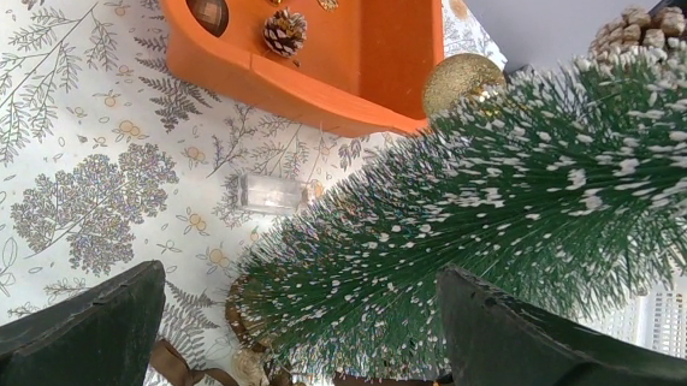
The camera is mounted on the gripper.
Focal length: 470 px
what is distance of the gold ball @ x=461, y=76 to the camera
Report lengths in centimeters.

The camera is 20.9 centimeters from the gold ball @ x=461, y=76.

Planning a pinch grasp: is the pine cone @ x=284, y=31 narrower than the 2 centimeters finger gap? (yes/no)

no

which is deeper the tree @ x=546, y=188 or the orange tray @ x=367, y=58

The orange tray is the more distant one.

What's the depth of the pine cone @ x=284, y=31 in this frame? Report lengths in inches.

17.8 inches from the camera.

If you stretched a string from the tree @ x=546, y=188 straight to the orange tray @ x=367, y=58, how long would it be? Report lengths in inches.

roughly 17.6 inches

